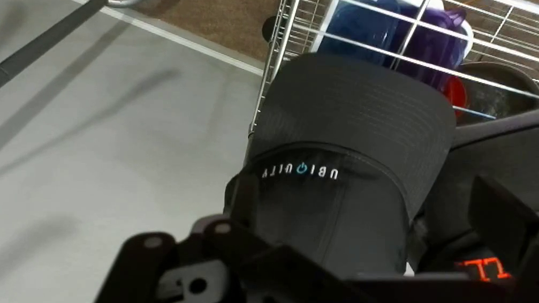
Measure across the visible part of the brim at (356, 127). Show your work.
Real size ≈ 16.4 cm
Endpoints: (265, 95), (444, 159)
Apparent size = √((444 - 265)² + (159 - 95)²) = 190 px
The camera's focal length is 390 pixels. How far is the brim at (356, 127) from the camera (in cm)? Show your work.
Distance from the camera = focal length × real size / apparent size = 390 × 16.4 / 190 = 33.7 cm
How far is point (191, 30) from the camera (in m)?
1.320
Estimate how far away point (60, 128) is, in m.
0.790
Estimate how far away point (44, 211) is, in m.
0.640
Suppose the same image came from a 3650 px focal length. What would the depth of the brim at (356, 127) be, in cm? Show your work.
Distance from the camera = focal length × real size / apparent size = 3650 × 16.4 / 190 = 315.1 cm
